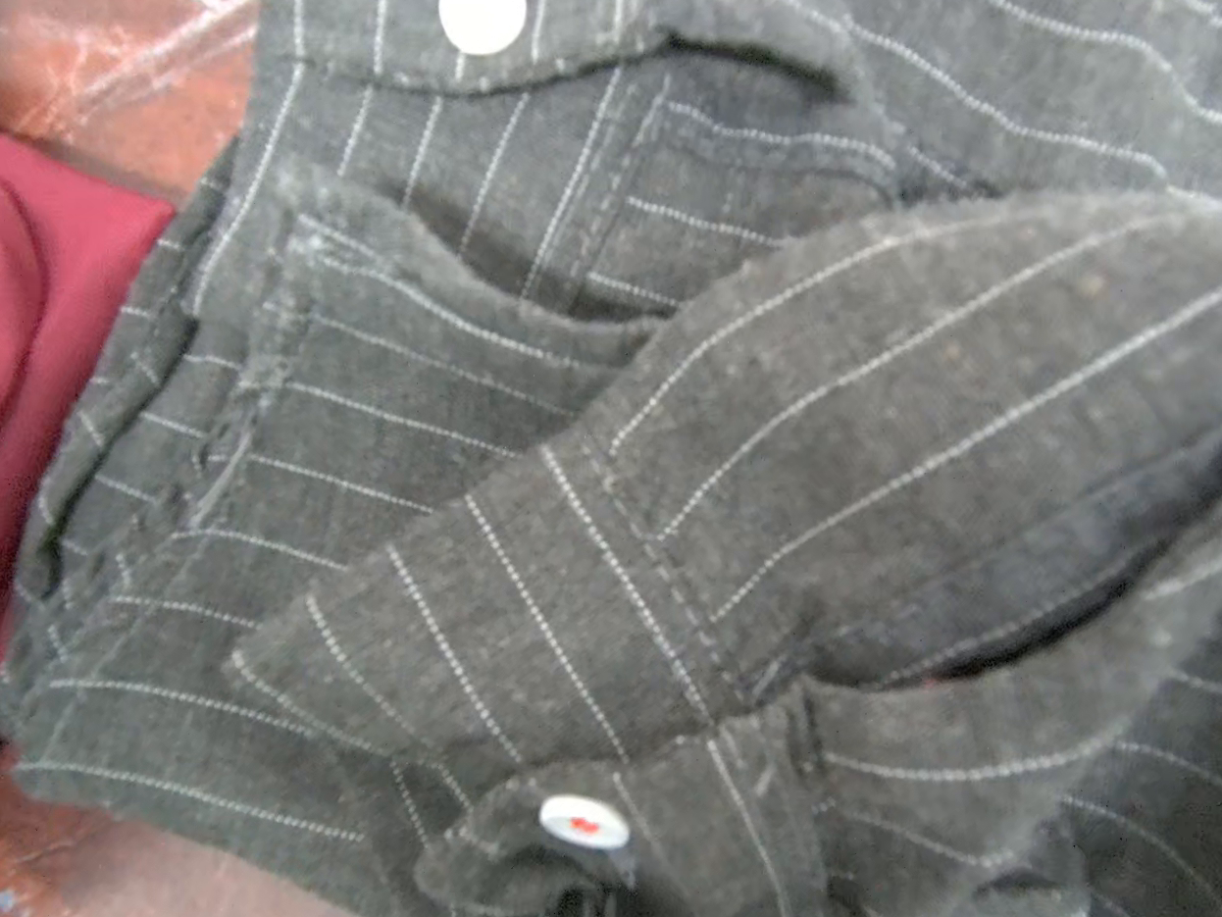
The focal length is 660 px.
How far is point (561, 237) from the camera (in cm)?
9.3
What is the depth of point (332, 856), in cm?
9.6
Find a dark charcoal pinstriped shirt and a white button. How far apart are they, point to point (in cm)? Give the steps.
Dark charcoal pinstriped shirt: pixel (722, 467), depth ~ 7.8 cm
White button: pixel (481, 33), depth ~ 8.7 cm
Gap across the image ~ 6.3 cm
Depth gap = 8.7 - 7.8 = 0.9 cm
Distance = sqrt(gap across the image**2 + depth gap**2) = sqrt(6.3**2 + 0.9**2) = 6.4 cm
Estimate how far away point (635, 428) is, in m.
0.081
